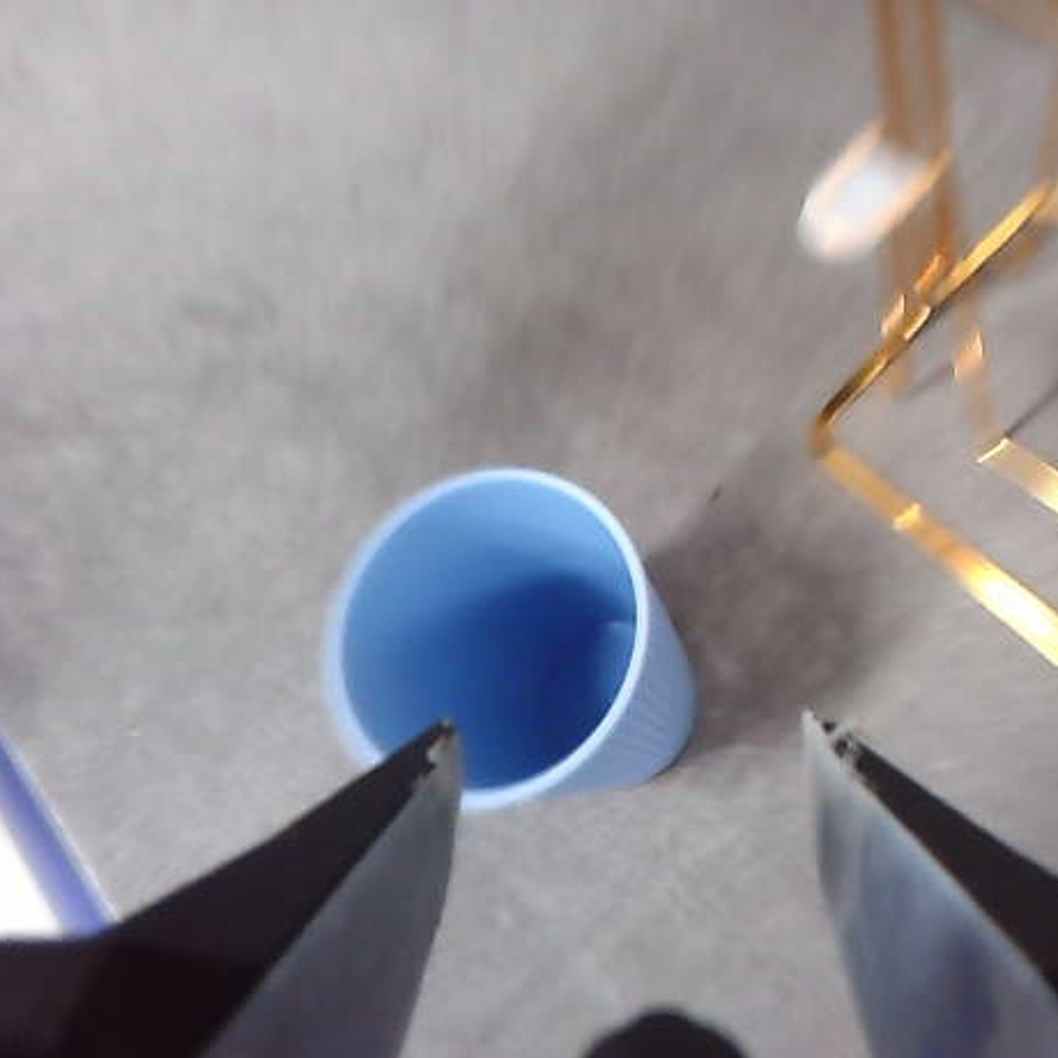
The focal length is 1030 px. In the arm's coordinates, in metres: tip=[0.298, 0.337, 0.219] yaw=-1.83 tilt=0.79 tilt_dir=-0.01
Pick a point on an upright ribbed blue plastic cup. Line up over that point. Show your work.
Upright ribbed blue plastic cup: pixel (507, 633)
Where the gripper would land: (804, 874)
Offset right in the image ≈ -0.084 m
Offset up in the image ≈ 0.070 m
Image right, in the arm's axes = (cos(yaw), sin(yaw)) = (cos(-1.83), sin(-1.83)) = (-0.256, -0.967)
Image up, in the arm's axes = (-sin(yaw), cos(yaw)) = (0.967, -0.256)
Move = offset right × image right + offset up × image up = -0.084 × (-0.256, -0.967) + 0.070 × (0.967, -0.256) = (0.089, 0.063) m
Goal = tip + move = (0.298, 0.337) + (0.089, 0.063) = (0.387, 0.400) m
Length of the move = √(0.089² + 0.063²) = 0.109 m
Lined up before the move (within 0.02 m)? 0.109 ≥ 0.02, so no
